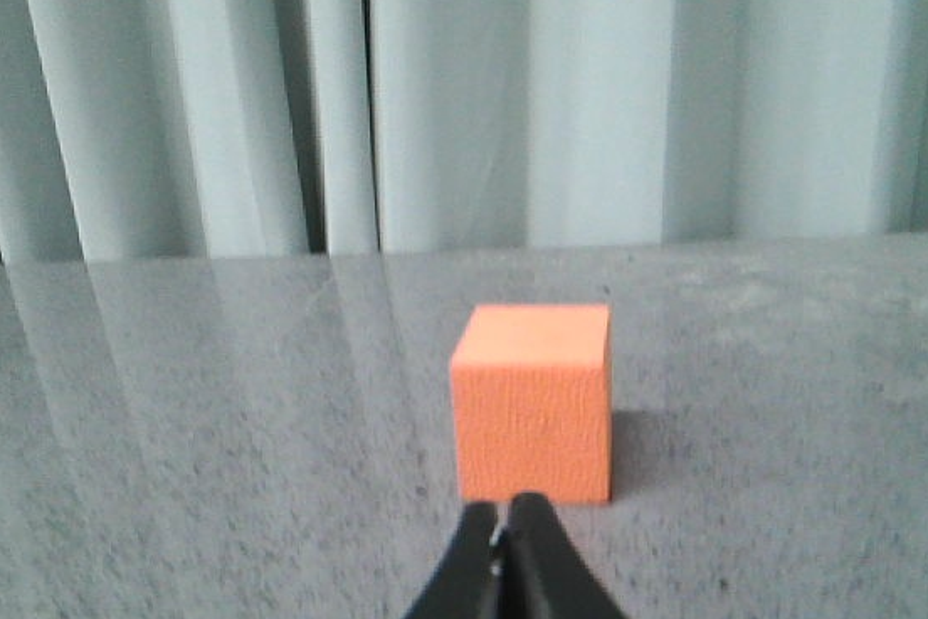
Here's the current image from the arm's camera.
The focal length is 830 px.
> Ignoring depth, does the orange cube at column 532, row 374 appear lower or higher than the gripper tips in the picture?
higher
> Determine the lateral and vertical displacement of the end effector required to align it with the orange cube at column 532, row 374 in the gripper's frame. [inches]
right 0.3 in, down 2.0 in
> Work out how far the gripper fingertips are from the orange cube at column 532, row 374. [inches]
7.6 in
